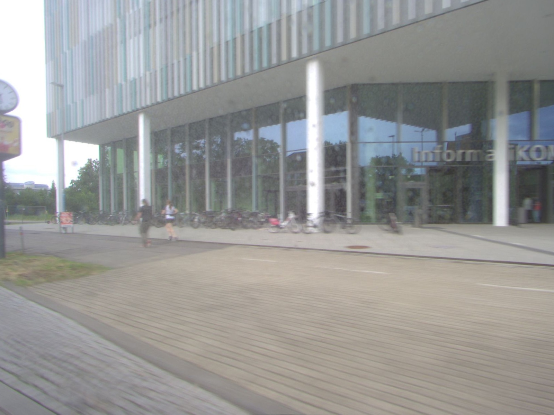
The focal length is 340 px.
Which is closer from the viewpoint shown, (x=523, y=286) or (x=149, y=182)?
(x=523, y=286)

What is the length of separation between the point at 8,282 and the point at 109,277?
7.05 feet

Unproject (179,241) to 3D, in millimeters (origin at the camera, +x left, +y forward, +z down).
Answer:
(4026, 14114, 1340)

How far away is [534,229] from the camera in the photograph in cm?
1574

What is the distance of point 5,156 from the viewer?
401 inches

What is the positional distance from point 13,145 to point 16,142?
0.14 metres

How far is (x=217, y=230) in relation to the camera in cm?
1868

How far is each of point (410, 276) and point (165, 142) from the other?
3416 centimetres

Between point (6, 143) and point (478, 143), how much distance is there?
22.5m

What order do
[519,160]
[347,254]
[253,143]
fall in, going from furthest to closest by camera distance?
[253,143]
[519,160]
[347,254]

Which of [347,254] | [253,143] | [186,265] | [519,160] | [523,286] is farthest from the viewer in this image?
[253,143]

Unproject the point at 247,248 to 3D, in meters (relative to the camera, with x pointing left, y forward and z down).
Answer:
(0.98, 11.33, 1.31)

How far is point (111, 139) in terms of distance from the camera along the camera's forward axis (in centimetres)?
3489

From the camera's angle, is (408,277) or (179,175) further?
(179,175)

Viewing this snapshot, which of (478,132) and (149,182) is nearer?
(478,132)

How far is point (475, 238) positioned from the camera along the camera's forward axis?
12212 mm

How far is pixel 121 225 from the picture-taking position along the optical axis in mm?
26151

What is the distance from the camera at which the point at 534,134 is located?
1885 centimetres

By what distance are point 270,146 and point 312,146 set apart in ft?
154

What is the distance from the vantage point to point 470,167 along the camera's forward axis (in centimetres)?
2046

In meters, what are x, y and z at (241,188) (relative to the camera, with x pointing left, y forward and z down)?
(7.04, 66.95, -3.49)

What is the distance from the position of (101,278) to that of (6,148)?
6515mm

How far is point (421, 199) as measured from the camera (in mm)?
19273
